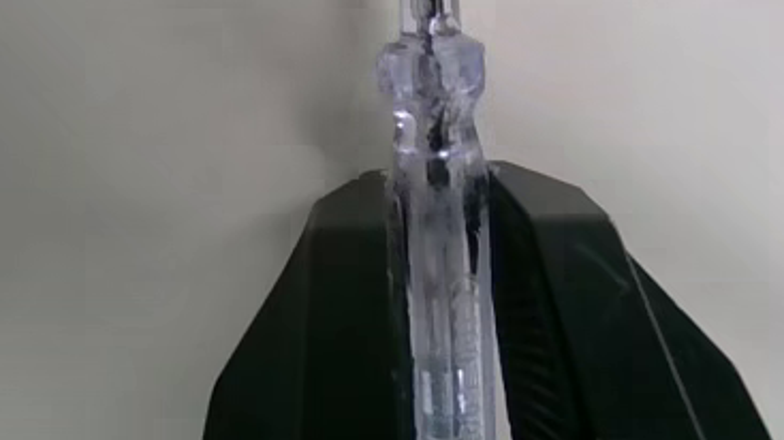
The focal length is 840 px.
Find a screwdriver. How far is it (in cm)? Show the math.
Position in the image: (432, 63)
Edge pixels: (390, 100), (480, 96)
Span in pixels = √((480 - 390)² + (100 - 96)²) = 90 px
Actual span ≈ 1.1 cm
Depth = focal length × actual span / span in pixels = 840 × 1.1 / 90 = 10.3 cm
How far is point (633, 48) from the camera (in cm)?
10.3
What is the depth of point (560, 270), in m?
0.071
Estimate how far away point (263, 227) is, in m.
0.101
